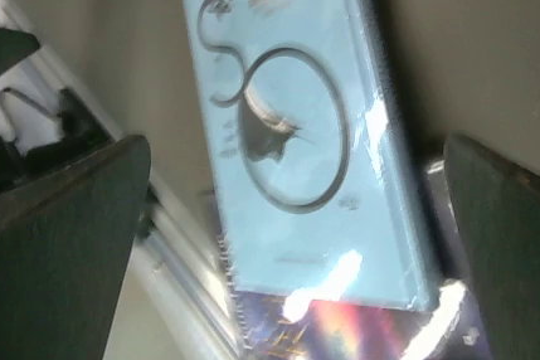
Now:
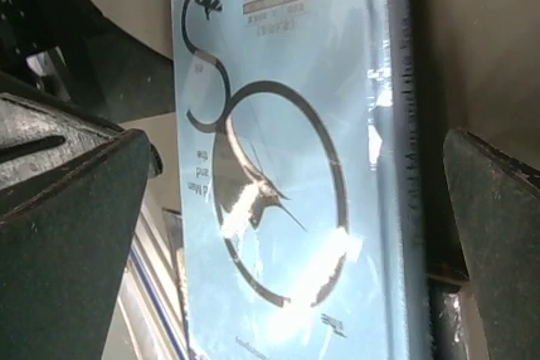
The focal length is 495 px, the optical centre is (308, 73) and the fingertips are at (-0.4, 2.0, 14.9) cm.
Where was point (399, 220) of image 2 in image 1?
[383, 105]
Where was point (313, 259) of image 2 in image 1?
[325, 163]
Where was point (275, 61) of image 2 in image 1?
[277, 33]
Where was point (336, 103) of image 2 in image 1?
[326, 45]
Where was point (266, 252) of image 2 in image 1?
[290, 177]
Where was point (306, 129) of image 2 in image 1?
[307, 71]
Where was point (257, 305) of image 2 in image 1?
[289, 221]
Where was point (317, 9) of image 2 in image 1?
out of view
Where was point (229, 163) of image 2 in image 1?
[251, 121]
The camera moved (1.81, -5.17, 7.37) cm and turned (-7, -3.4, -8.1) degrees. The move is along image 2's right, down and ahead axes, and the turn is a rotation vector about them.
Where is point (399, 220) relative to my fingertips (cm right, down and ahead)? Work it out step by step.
Match in image 1: (383, 105)
Lens distortion: small
Without the rotation = (383, 105) rotated by (7, 3.4, 8.1) degrees = (412, 57)
Parallax in y = 57 − 220 = -163 px
Pixels from centre = 57 − 73 = -16 px
Depth = (focal length × move down − pixels from centre × move ahead) ÷ parallax = (495 × (-5.17) − (-16) × 7.37) ÷ (-163) = (-2559.15 − (-117.92)) ÷ (-163) = -2441.23 ÷ (-163) = 15.0 cm
Right of the camera = (x − centre x) × depth ÷ focal length = (399 − 308) × 15.0 ÷ 495 = 2.8 cm
Down from the camera = (y − centre y) × depth ÷ focal length = (220 − 73) × 15.0 ÷ 495 = 4.5 cm
Offset = (right, down, depth) − fingertips = (2.8, 4.5, 15.0) − (-0.4, 2.0, 14.9) = (3.2, 2.5, 0.1) cm
Between the fingers? maybe
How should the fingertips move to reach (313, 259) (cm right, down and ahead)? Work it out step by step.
Match in image 1: (325, 163)
Lens distortion: small
Without the rotation = (325, 163) rotated by (7, 3.4, 8.1) degrees = (345, 105)
Parallax in y = 105 − 259 = -154 px
Pixels from centre = 105 − 73 = 32 px
Depth = (focal length × move down − pixels from centre × move ahead) ÷ parallax = (495 × (-5.17) − 32 × 7.37) ÷ (-154) = (-2559.15 − 235.84) ÷ (-154) = -2794.99 ÷ (-154) = 18.1 cm
Right of the camera = (x − centre x) × depth ÷ focal length = (313 − 308) × 18.1 ÷ 495 = 0.2 cm
Down from the camera = (y − centre y) × depth ÷ focal length = (259 − 73) × 18.1 ÷ 495 = 6.8 cm
Offset = (right, down, depth) − fingertips = (0.2, 6.8, 18.1) − (-0.4, 2.0, 14.9) = (0.6, 4.8, 3.2) cm
Between the fingers? no
